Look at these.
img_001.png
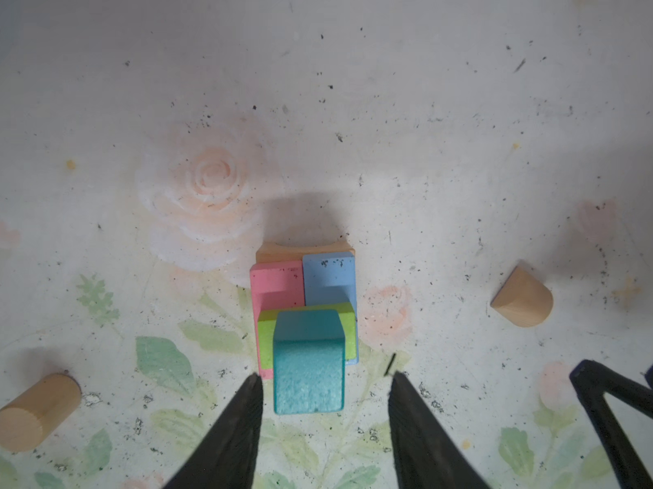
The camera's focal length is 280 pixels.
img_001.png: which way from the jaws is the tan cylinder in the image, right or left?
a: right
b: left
b
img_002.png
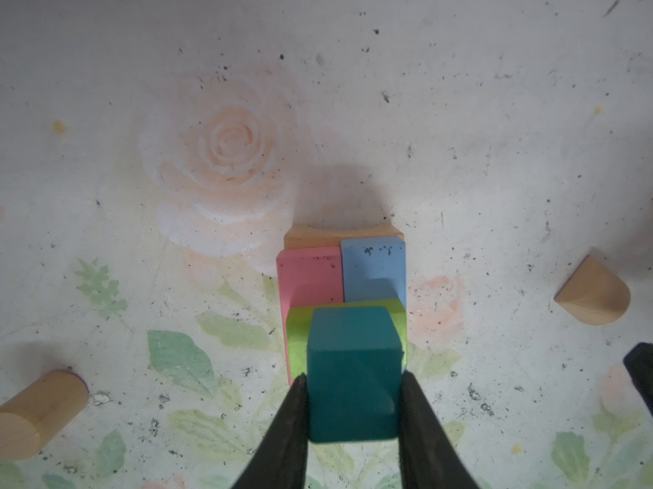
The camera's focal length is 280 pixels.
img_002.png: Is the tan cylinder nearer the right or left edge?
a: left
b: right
a
